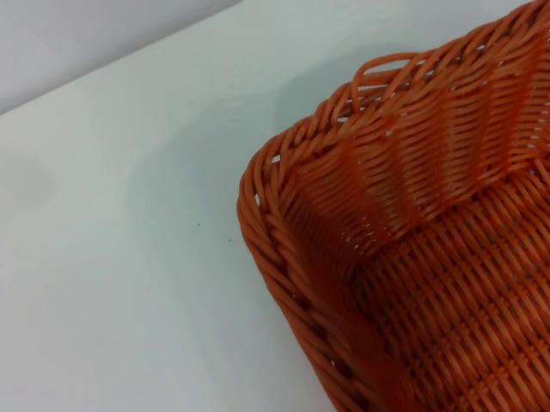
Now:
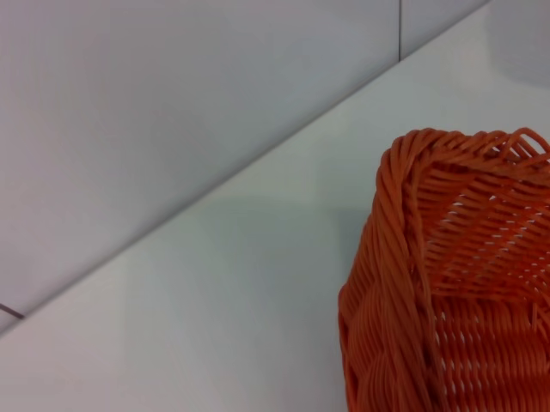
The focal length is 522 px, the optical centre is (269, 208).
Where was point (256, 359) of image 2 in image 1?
[198, 243]
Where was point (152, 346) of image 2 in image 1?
[67, 213]
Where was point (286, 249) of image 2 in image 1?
[255, 116]
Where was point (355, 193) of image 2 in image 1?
[353, 57]
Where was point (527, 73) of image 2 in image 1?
out of view
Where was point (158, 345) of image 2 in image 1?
[74, 213]
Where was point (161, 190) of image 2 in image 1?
[103, 20]
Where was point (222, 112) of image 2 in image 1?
out of view
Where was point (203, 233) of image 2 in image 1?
[151, 85]
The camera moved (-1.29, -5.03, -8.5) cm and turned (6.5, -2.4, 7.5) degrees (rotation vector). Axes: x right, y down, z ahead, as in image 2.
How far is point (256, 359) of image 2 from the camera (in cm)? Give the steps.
Same point in image 1: (198, 243)
Lens distortion: small
Without the rotation = (198, 243) rotated by (-6.5, 2.4, -7.5) degrees = (228, 310)
Shift in y = 310 − 359 = -49 px
Pixels from centre = 310 − 208 = 102 px
Depth = (focal length × move down − pixels from centre × move ahead) ÷ shift = (522 × (-5.03) − 102 × (-8.5)) ÷ (-49) = (-2625.66 − (-867)) ÷ (-49) = -1758.66 ÷ (-49) = 35.9 cm
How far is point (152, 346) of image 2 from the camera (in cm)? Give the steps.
Same point in image 1: (67, 213)
Lens distortion: small
Without the rotation = (67, 213) rotated by (-6.5, 2.4, -7.5) degrees = (96, 297)
Shift in x = 96 − 152 = -56 px
Pixels from centre = 96 − 269 = -173 px
Depth = (focal length × move right − pixels from centre × move ahead) ÷ shift = (522 × (-1.29) − (-173) × (-8.5)) ÷ (-56) = (-673.38 − 1470.5) ÷ (-56) = -2143.88 ÷ (-56) = 38.3 cm
